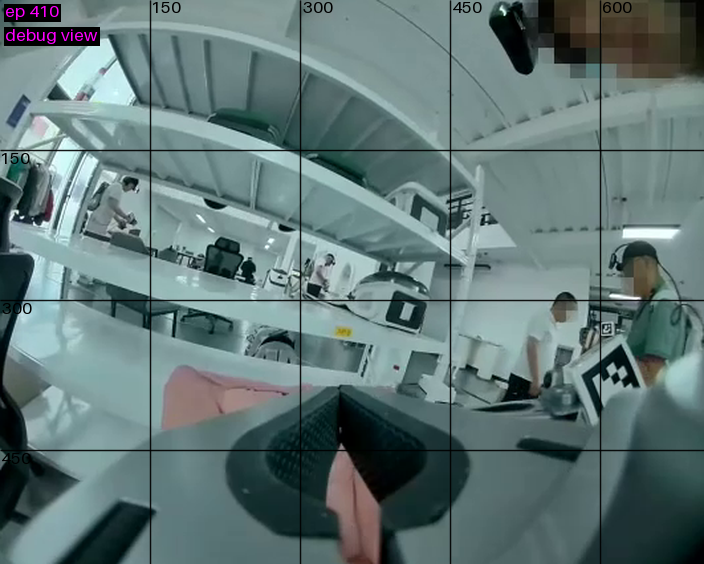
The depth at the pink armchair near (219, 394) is 0.35 meters.
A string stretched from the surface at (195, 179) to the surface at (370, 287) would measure 0.97 meters.
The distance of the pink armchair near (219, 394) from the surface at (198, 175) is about 0.87 meters.
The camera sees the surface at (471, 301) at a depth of 4.05 meters.
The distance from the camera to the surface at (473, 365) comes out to 3.69 meters.
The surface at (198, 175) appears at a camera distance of 0.67 meters.
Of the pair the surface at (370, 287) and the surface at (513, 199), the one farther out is the surface at (513, 199).
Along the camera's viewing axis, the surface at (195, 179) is 0.71 meters out.
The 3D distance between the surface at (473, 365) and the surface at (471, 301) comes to 1.34 meters.
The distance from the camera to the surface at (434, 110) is 1.39 meters.
